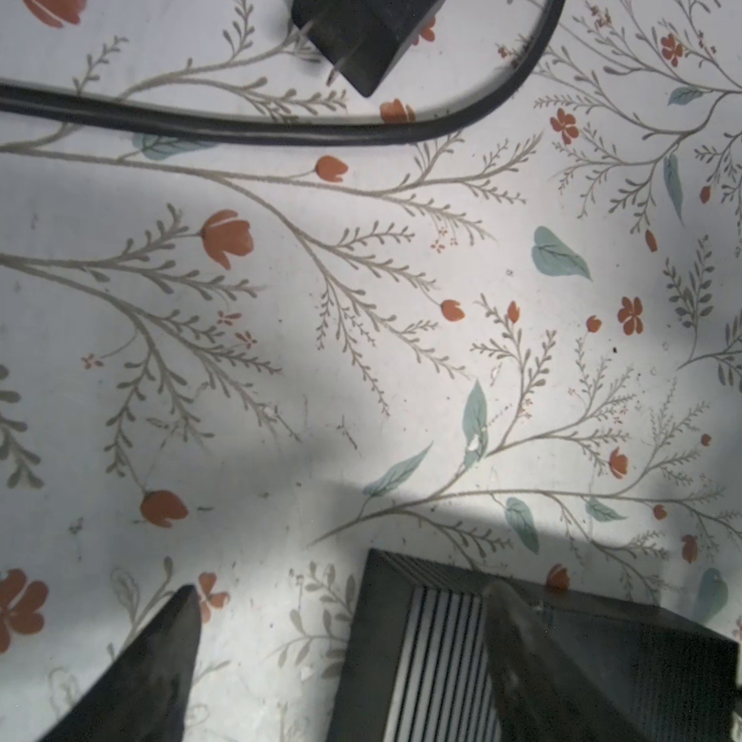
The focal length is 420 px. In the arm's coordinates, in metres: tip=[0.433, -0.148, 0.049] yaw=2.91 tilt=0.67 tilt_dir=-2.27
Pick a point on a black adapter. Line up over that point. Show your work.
Black adapter: pixel (363, 32)
Spot straight below the gripper: (300, 565)
Error right in the image ≈ 0.012 m
Error up in the image ≈ 0.148 m
Image right, in the arm's axes = (cos(yaw), sin(yaw)) = (cos(2.91), sin(2.91)) = (-0.973, 0.230)
Image up, in the arm's axes = (-sin(yaw), cos(yaw)) = (-0.230, -0.973)
Move = error right × image right + error up × image up = 0.012 × (-0.973, 0.230) + 0.148 × (-0.230, -0.973) = (-0.046, -0.141) m
Goal = tip + move = (0.433, -0.148) + (-0.046, -0.141) = (0.387, -0.289) m
Length of the move = √((-0.046)² + (-0.141)²) = 0.148 m
Lined up to begin with (within 0.02 m)? 0.148 ≥ 0.02, so no
